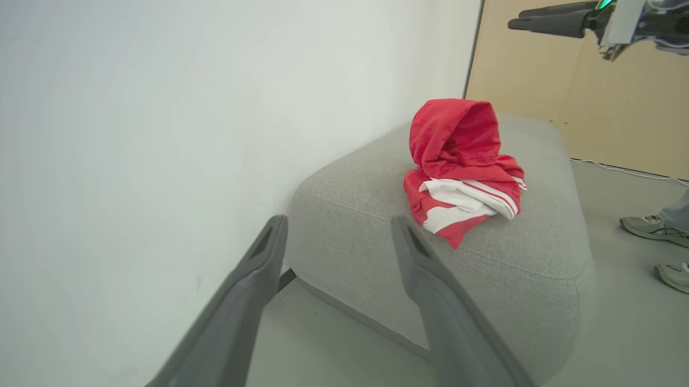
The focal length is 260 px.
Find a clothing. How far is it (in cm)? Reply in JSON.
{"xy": [463, 166], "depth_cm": 40.9}
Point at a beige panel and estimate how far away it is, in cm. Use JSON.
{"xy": [592, 97], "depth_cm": 139.8}
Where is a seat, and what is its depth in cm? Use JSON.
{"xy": [511, 269], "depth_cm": 35.4}
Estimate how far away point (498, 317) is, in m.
0.357
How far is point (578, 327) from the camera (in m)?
0.334
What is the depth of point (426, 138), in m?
0.405
